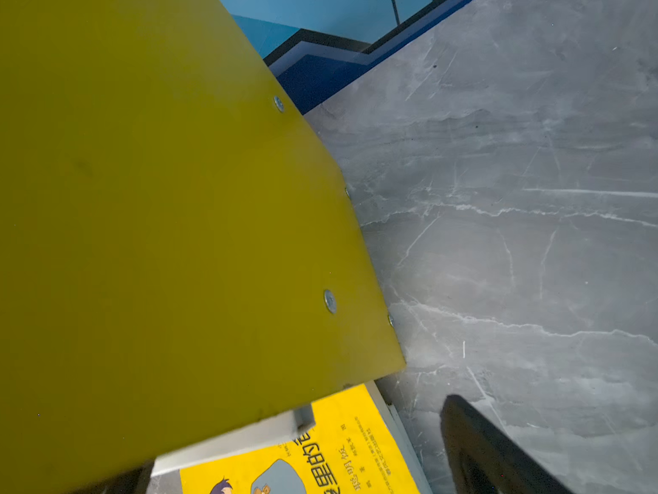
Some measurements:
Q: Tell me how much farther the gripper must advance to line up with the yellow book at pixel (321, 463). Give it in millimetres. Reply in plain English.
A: Only counting the approach direction, the yellow book at pixel (321, 463) is forward of the fingertip plane by 61 millimetres.
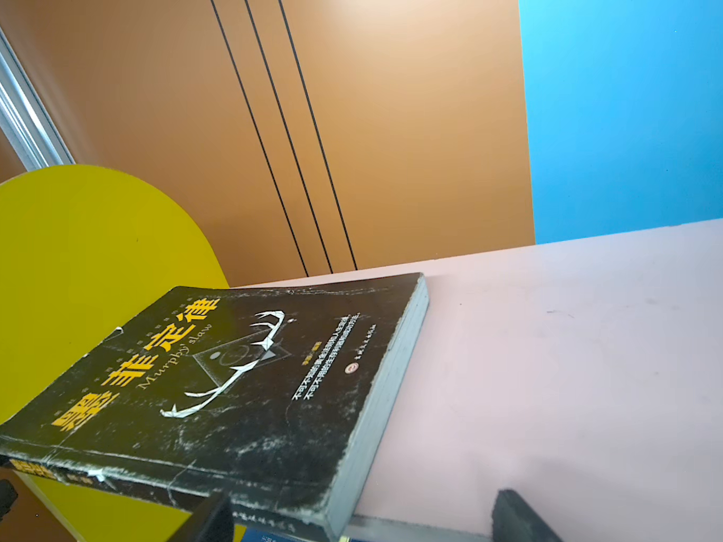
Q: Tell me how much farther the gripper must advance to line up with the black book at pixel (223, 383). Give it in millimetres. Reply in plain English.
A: Only counting the approach direction, the black book at pixel (223, 383) is forward of the fingertip plane by 70 millimetres.
